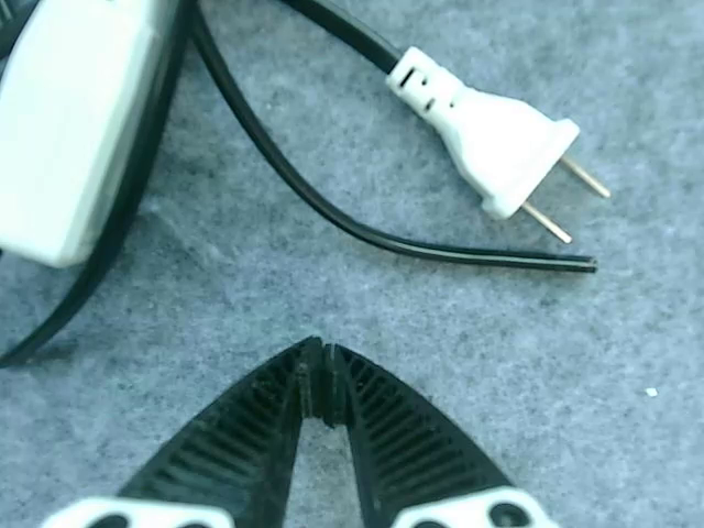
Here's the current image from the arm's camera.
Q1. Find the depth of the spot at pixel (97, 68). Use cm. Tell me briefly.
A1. Approximately 9.5 cm.

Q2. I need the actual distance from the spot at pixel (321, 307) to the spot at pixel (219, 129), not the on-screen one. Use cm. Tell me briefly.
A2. roughly 5.3 cm

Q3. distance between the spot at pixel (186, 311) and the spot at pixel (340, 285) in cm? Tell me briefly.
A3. Around 4.2 cm.

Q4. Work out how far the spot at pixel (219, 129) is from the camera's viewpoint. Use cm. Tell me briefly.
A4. About 12.7 cm.

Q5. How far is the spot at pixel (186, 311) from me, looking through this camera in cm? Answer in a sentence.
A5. Its depth is about 13.2 cm.

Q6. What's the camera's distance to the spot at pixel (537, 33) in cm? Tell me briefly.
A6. 12.3 cm or so.

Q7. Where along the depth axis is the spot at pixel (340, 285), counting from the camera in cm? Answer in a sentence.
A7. That's 13.0 cm.

